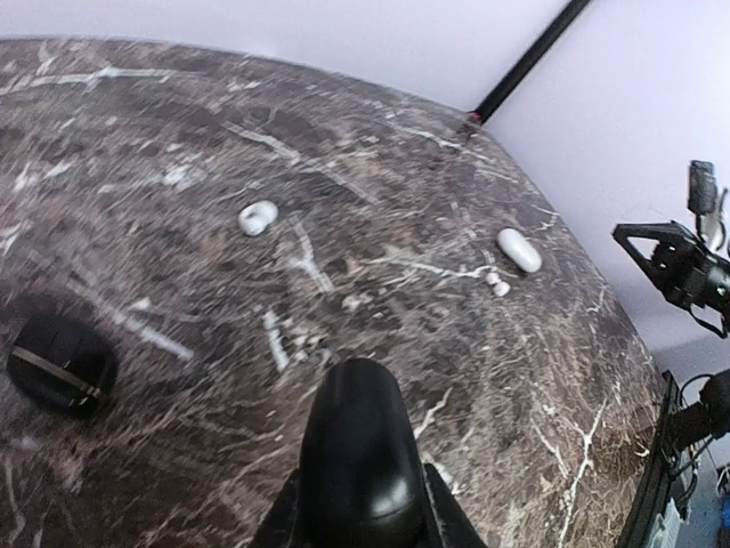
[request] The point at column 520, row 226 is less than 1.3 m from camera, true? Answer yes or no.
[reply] Yes
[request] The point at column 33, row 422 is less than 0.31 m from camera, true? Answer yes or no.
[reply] Yes
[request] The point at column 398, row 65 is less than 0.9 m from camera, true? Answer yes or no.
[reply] Yes
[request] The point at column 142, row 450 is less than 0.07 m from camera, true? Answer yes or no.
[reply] No
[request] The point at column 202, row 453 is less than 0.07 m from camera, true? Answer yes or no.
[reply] No
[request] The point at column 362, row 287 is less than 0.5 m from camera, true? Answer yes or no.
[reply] Yes
